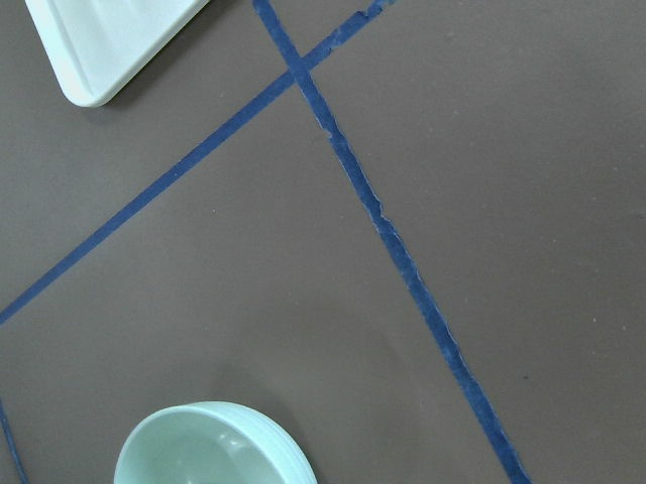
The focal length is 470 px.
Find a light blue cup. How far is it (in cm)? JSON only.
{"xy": [207, 443], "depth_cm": 30.4}
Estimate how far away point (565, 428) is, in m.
0.228
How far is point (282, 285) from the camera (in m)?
0.294
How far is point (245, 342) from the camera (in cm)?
30.7
